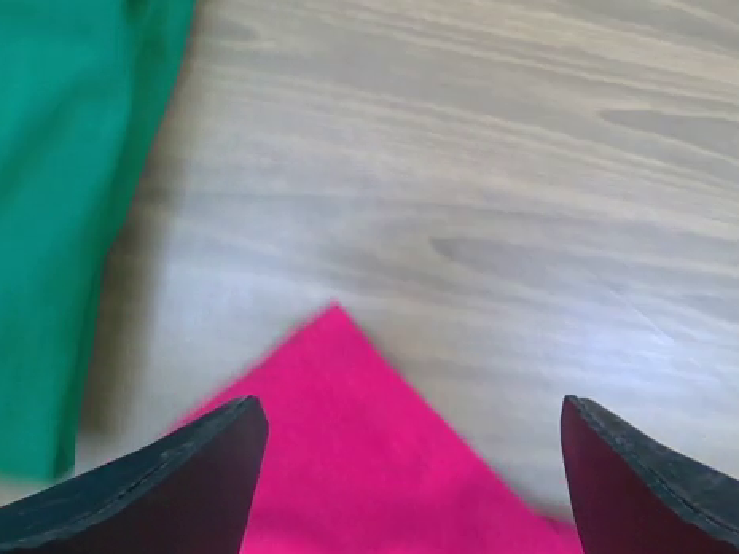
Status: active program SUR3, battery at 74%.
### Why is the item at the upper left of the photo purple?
It isn't purple; the item at the upper left is green.

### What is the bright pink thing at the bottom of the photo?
A piece of cloth

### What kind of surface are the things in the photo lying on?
They are lying on a greyish surface with a wood grain pattern.

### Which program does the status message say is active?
SUR3

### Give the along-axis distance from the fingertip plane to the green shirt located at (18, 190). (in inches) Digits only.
3.3

